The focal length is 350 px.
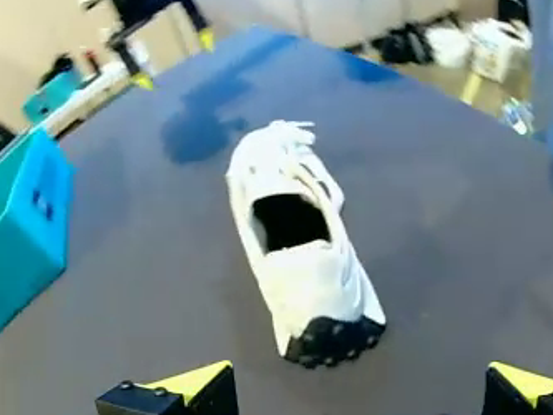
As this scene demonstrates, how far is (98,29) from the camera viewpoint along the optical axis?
69.82 inches

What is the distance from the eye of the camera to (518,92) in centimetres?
164.9

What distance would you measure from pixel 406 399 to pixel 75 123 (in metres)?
2.22

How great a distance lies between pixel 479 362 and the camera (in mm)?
219

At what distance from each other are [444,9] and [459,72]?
1017 millimetres

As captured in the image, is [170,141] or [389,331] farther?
[170,141]

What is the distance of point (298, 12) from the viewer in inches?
83.55

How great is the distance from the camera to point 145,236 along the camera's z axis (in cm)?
46.2

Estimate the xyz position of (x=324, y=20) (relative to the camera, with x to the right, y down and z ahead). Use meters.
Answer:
(0.268, -1.320, 2.220)

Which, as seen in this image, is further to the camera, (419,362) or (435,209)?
(435,209)

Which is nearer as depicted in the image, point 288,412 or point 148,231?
point 288,412

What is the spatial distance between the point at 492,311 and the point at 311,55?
641 mm

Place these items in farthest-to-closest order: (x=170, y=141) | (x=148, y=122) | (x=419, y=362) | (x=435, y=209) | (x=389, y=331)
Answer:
(x=148, y=122), (x=170, y=141), (x=435, y=209), (x=389, y=331), (x=419, y=362)

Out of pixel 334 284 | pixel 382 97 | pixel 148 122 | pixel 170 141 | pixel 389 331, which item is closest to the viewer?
pixel 334 284

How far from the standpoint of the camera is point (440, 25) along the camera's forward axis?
8.200 ft

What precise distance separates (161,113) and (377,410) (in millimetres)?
719

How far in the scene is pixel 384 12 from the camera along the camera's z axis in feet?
7.53

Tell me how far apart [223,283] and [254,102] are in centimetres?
37.8

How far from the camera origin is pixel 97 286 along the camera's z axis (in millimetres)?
429

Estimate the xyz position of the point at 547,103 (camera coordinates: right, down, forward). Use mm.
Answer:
(578, -251, 584)

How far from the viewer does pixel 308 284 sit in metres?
0.20

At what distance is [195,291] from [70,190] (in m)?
0.49

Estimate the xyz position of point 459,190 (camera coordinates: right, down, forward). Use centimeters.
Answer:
(19.6, -2.2, 34.3)
